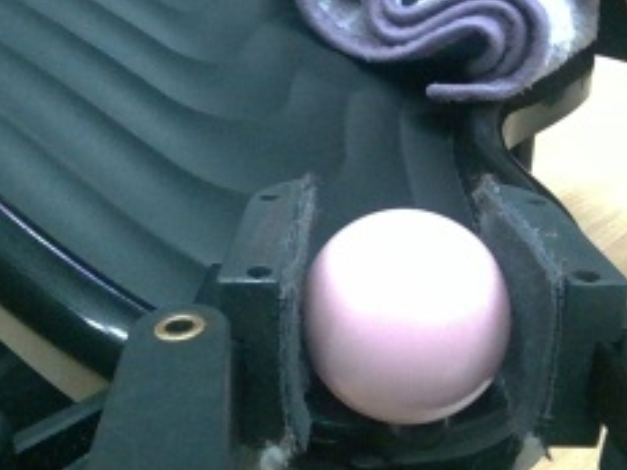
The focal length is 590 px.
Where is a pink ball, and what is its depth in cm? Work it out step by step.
Location: (408, 300)
Edges: (407, 210), (407, 422)
Size in pixels = 422 − 210 = 212 px
Actual size ≈ 3.2 cm
Distance from the camera = focal length × actual size ÷ size in pixels = 590 × 3.2 ÷ 212 = 8.9 cm
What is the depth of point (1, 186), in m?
0.125
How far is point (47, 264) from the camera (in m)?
0.116
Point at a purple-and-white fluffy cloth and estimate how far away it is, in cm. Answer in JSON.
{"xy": [511, 14], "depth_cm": 19.4}
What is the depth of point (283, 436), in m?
0.081
